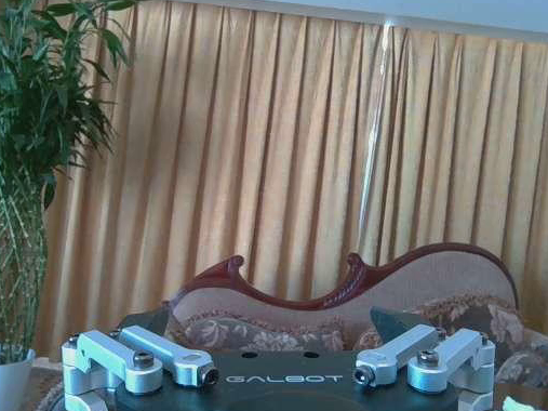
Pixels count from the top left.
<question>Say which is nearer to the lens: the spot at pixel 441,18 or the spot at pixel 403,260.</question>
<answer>The spot at pixel 403,260.</answer>
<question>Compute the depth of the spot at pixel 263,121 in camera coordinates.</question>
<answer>8.6 feet.</answer>
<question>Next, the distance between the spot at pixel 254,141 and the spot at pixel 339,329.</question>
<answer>4.1 feet.</answer>
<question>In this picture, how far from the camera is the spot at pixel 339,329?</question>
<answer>6.1 feet.</answer>
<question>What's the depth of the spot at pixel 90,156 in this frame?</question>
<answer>8.4 feet.</answer>
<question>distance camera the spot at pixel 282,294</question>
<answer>8.5 feet.</answer>
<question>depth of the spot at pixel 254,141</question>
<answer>8.6 feet.</answer>
